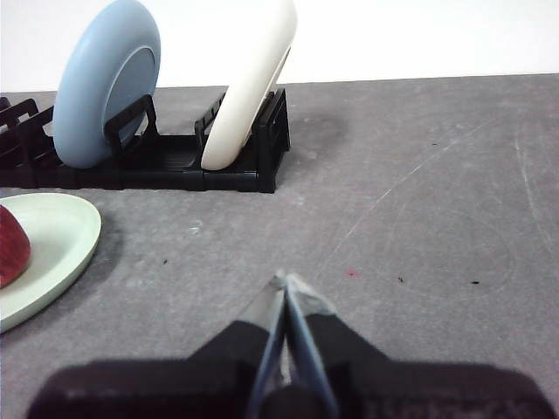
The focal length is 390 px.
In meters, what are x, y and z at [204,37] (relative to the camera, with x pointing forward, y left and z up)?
(0.742, 0.153, 0.320)

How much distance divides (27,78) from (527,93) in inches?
37.76

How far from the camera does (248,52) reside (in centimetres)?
33.3

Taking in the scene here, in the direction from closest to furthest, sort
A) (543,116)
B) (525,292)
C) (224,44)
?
1. (525,292)
2. (543,116)
3. (224,44)

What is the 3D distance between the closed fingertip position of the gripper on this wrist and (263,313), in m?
0.035

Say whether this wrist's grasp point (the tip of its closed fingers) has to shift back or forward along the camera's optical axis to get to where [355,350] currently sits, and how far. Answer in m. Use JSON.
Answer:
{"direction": "back", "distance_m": 0.051}

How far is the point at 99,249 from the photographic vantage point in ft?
1.193

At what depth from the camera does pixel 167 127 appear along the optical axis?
61.3cm

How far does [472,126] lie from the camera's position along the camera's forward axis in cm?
52.2

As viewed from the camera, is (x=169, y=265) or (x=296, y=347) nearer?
(x=296, y=347)

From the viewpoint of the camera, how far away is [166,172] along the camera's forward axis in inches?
17.24

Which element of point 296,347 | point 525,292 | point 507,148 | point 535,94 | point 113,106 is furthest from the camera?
point 535,94

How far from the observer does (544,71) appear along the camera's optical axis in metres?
0.683

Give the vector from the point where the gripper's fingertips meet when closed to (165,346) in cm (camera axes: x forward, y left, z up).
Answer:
(13.1, 8.1, -6.7)

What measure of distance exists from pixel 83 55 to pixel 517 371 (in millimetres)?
407

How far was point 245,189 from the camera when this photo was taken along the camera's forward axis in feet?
1.416

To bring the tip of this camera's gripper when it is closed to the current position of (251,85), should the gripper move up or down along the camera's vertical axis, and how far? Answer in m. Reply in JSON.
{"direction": "up", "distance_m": 0.131}

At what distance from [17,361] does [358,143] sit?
412mm

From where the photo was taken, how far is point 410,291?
0.288 metres

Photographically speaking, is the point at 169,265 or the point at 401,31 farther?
the point at 401,31

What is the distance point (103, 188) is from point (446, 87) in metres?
0.546

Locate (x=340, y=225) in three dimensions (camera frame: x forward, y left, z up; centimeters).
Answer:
(36.3, -5.0, -1.6)

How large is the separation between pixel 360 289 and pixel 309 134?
0.302 m

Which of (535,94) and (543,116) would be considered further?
(535,94)

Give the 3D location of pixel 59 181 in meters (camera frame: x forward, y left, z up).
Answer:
(0.464, 0.265, 0.032)

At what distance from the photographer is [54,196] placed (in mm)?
401

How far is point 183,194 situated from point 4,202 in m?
0.176
